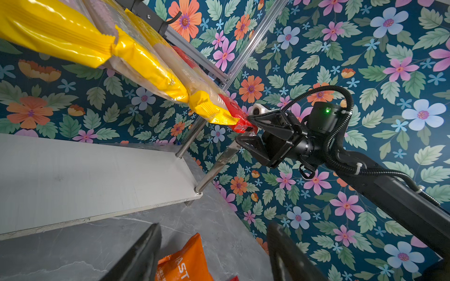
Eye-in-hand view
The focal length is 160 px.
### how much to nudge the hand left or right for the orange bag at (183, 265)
left 0.074 meters

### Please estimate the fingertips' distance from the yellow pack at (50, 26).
approximately 0.140 meters

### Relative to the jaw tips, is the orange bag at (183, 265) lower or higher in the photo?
lower

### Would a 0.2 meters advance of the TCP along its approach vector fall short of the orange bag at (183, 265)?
nope

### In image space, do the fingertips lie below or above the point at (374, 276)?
above

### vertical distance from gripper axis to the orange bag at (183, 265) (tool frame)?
down 0.292 meters

